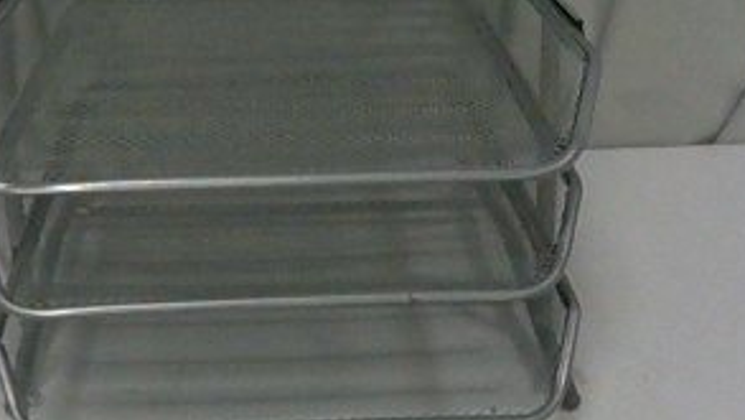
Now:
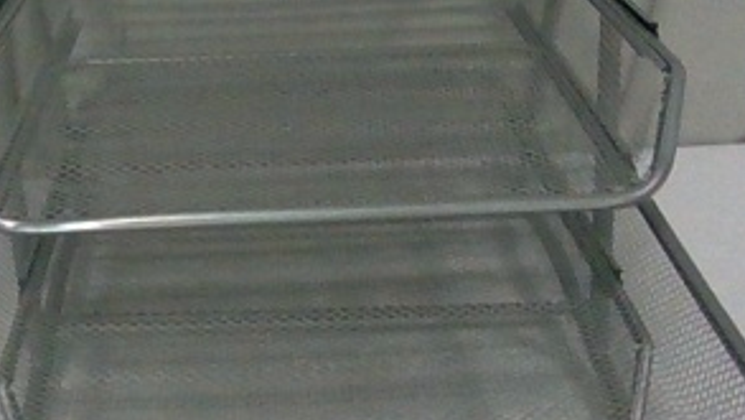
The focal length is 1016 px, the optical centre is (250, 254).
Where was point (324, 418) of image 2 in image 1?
[289, 380]
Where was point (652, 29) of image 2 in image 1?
[578, 25]
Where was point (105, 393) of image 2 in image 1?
[90, 356]
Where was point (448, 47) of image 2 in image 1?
[418, 49]
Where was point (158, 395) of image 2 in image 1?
[139, 358]
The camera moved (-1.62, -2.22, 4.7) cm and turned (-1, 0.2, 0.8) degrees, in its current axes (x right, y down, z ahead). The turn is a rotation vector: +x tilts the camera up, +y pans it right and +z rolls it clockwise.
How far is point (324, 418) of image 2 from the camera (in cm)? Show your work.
Same point in image 1: (289, 380)
Lens distortion: small
Without the rotation = (289, 380) rotated by (1, -0.2, -0.8) degrees = (287, 361)
Shift in y = 361 - 418 = -57 px
Pixels from centre = 361 - 254 = 107 px
Depth = (focal length · move down - pixels from centre · move ahead) / shift = (1016 · (-2.22) - 107 · 4.7) / (-57) = (-2255.52 - 502.9) / (-57) = -2758.42 / (-57) = 48.4 cm
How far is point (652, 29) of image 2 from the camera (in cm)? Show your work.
Same point in image 1: (578, 25)
Lens distortion: small
Without the rotation = (578, 25) rotated by (1, -0.2, -0.8) degrees = (572, 2)
Shift in x = 572 - 652 = -80 px
Pixels from centre = 572 - 250 = 322 px
Depth = (focal length · move right - pixels from centre · move ahead) / shift = (1016 · (-1.62) - 322 · 4.7) / (-80) = (-1645.92 - 1513.4) / (-80) = -3159.32 / (-80) = 39.5 cm
